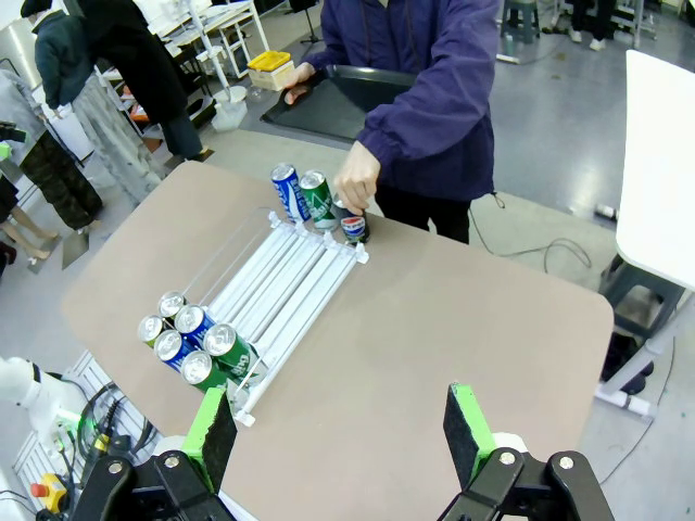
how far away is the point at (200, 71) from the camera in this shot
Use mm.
Roughly 2943 millimeters.
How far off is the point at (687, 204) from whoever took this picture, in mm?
About 666 millimeters from the camera.
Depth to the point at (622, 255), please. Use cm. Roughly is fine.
The camera is 65 centimeters from the point at (622, 255).
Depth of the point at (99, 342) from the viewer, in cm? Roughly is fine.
The point at (99, 342) sits about 77 centimeters away.
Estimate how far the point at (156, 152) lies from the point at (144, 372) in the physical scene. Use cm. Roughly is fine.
Roughly 272 centimeters.
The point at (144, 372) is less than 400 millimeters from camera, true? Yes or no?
No.
